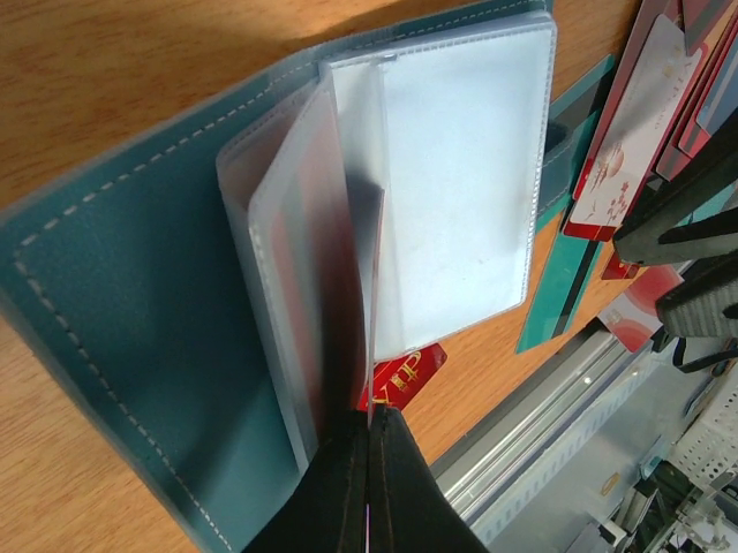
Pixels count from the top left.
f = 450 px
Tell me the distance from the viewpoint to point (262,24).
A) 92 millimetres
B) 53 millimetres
A
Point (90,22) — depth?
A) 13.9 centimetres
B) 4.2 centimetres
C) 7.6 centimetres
C
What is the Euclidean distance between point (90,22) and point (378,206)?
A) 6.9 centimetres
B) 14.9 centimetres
A
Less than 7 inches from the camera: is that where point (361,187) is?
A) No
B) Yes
B
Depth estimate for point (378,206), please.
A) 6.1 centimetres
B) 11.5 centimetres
B
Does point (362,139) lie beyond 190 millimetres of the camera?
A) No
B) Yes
A
